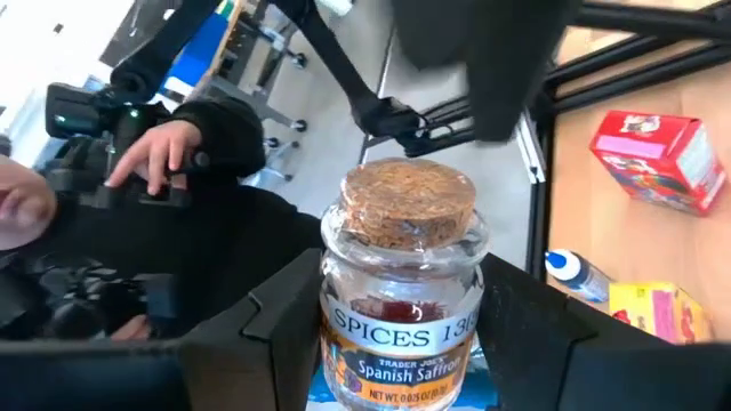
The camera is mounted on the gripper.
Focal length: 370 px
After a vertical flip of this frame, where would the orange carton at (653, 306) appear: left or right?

Right.

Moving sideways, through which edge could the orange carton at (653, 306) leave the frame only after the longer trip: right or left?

Left.

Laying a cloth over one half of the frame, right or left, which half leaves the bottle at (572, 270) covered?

Right.

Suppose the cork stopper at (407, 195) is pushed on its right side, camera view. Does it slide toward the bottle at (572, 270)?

No.

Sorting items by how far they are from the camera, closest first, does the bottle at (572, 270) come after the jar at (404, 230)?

Yes.

